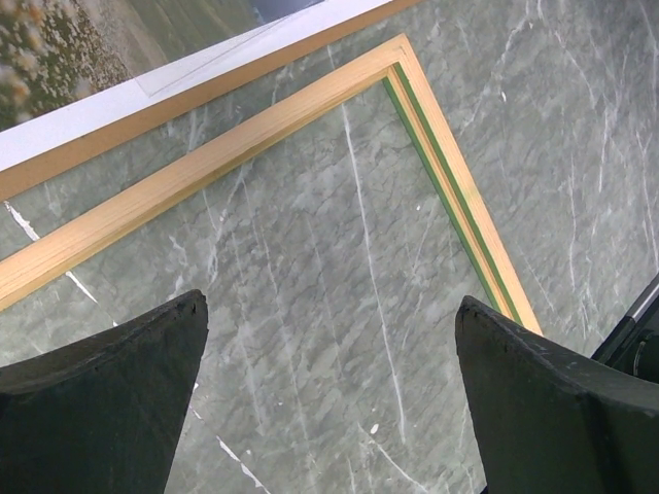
the plain brown backing board seen at x=67, y=155 vs the surface at x=296, y=411 nearer: plain brown backing board seen at x=67, y=155
the surface at x=497, y=408 z distance from camera (centimetres): 10.4
the surface at x=618, y=257 camera range (centimetres): 45.2
